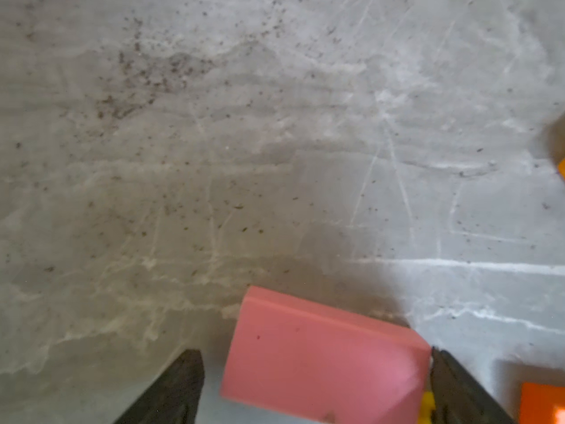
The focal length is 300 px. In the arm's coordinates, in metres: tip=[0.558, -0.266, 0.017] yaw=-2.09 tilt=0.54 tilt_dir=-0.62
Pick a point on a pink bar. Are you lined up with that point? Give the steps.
Pink bar: at (318, 374)
Going straight down, the gripper lands at: (309, 368)
Error right in the picture ≈ 0.002 m
Error up in the picture ≈ 0.002 m
Picture right, in the arm's axes = (cos(yaw), sin(yaw)) = (cos(-2.09), sin(-2.09)) = (-0.496, -0.868)
Picture up, in the arm's axes = (-sin(yaw), cos(yaw)) = (0.868, -0.496)
Move = error right × picture right + error up × picture up = 0.002 × (-0.496, -0.868) + 0.002 × (0.868, -0.496) = (0.001, -0.003) m
Goal = tip + move = (0.558, -0.266) + (0.001, -0.003) = (0.559, -0.269) m
Length of the move = √(0.001² + (-0.003)²) = 0.003 m
Lined up (within 0.02 m)? 0.003 < 0.02, so yes
